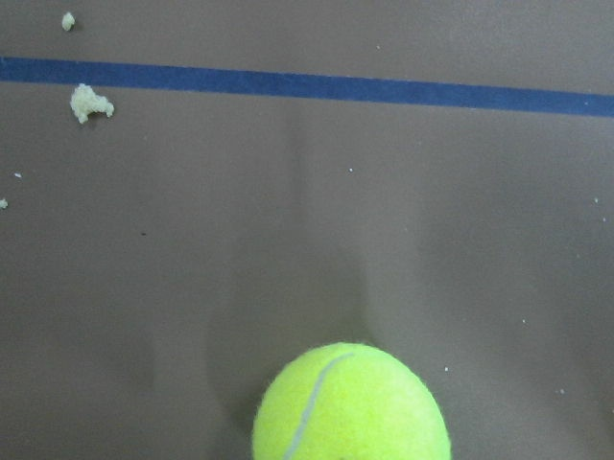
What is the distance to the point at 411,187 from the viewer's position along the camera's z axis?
0.19 m

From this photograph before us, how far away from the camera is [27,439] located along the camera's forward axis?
17.9cm

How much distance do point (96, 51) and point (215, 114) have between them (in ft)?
0.17

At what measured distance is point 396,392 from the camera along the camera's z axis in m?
0.14

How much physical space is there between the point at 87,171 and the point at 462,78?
0.16 metres

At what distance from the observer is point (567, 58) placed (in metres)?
0.19

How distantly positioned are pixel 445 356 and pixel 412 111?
0.11 meters

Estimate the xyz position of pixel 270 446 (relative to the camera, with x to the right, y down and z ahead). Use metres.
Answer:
(-0.012, 0.066, 0.139)

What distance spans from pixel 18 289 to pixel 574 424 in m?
0.24

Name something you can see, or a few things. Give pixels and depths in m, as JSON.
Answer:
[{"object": "ball", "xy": [351, 407], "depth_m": 0.134}]

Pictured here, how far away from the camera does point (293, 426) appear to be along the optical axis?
136mm

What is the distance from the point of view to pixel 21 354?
0.587ft

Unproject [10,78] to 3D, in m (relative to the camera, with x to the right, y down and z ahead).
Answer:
(-0.119, -0.062, 0.177)

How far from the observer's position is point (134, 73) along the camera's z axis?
18.0 centimetres

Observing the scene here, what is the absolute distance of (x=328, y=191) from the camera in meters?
0.19
